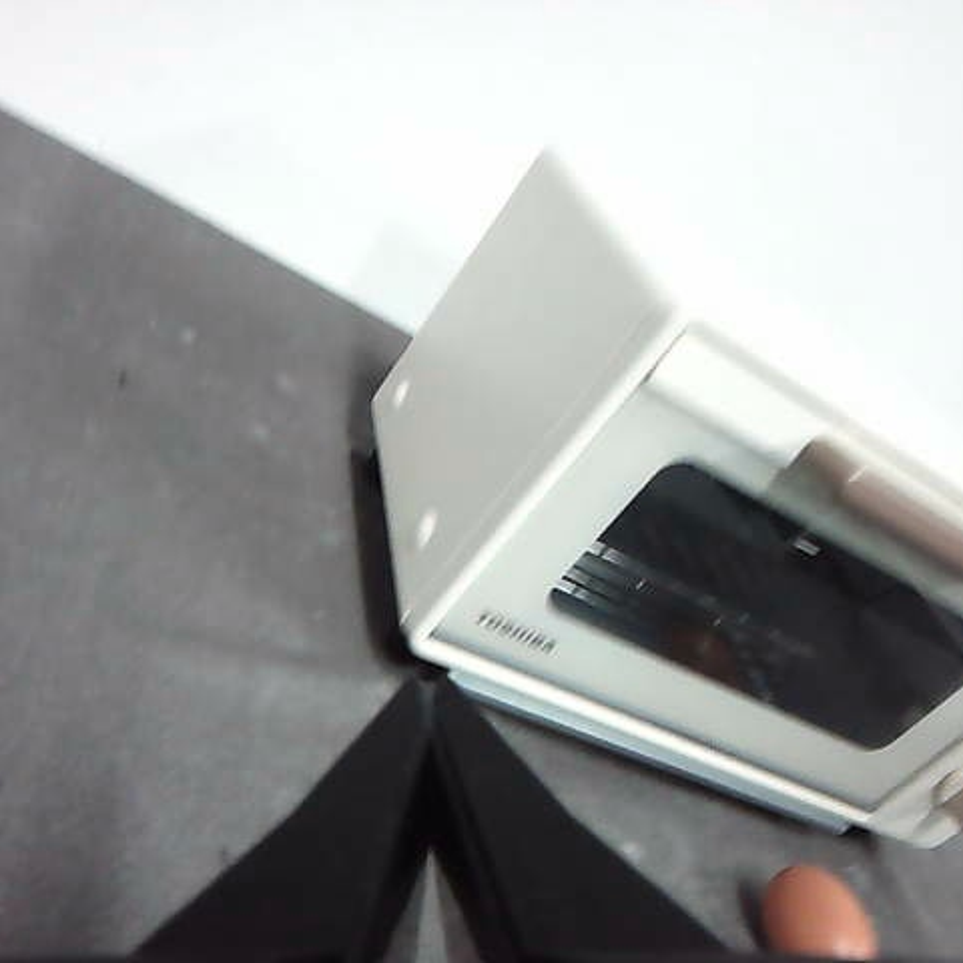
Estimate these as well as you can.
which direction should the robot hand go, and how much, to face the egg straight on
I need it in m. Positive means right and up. (0.168, -0.250)
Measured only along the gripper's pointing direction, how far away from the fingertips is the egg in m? 0.206
